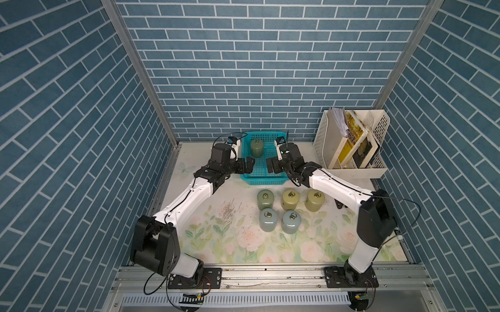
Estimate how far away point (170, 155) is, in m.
1.225
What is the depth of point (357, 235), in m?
0.529
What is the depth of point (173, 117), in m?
1.125
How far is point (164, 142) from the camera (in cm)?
115.9
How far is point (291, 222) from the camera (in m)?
0.823
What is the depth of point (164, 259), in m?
0.435
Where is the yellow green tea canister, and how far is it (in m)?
(265, 198), 0.879 m
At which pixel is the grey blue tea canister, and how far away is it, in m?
(268, 216), 0.822 m
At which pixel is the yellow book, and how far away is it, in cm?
(357, 131), 94.5 cm
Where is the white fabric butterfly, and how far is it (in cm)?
(181, 166), 112.1 cm
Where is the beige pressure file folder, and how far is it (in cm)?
(335, 140), 84.4 cm
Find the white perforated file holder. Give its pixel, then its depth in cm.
(347, 143), 101.8 cm
